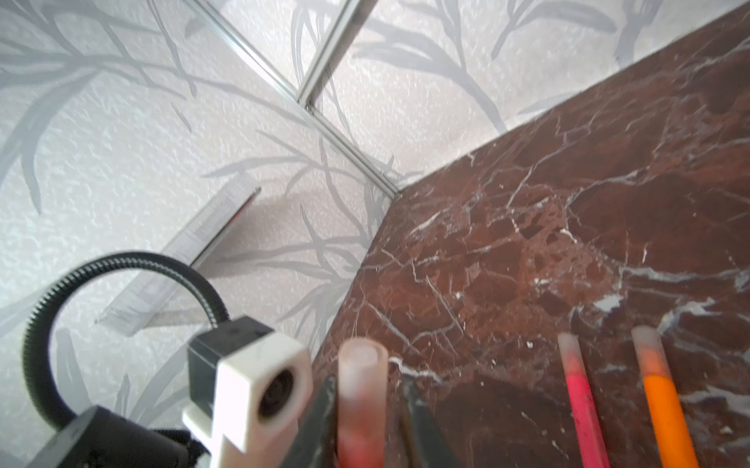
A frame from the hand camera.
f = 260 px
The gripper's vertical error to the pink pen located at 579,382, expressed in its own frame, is 4.4 inches down.
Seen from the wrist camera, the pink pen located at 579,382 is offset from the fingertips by 7.0 inches right.
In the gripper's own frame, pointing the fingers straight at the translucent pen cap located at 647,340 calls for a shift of 8.5 inches right and 2.7 inches down.
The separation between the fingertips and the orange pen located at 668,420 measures 8.7 inches.
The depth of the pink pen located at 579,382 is 8.6 inches.
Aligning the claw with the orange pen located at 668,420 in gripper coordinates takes 7.8 inches right and 3.5 inches down.
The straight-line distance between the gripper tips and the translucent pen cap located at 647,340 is 9.5 inches.
